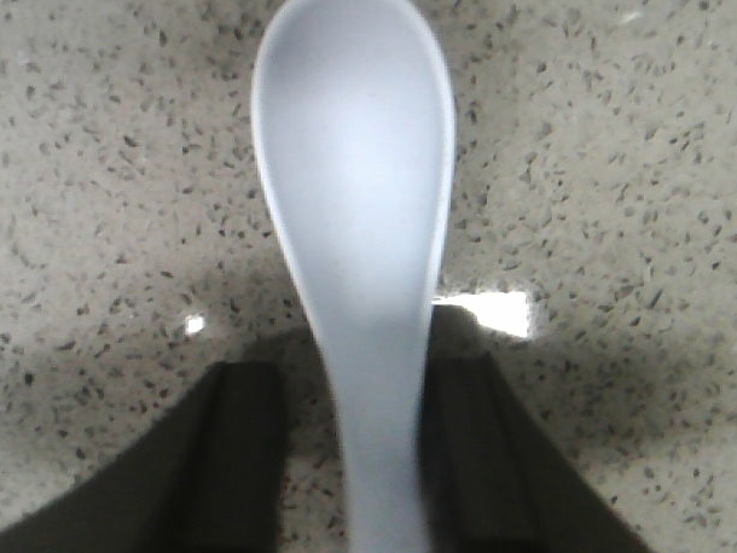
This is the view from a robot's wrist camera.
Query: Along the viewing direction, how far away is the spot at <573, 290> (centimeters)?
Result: 13.5 centimeters
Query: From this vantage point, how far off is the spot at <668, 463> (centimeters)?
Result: 14.1 centimeters
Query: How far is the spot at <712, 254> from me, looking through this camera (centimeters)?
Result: 13.5 centimeters
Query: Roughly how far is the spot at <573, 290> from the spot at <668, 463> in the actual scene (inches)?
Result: 1.8 inches
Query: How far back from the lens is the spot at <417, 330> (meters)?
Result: 0.112 meters
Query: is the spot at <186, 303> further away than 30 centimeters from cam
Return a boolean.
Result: false
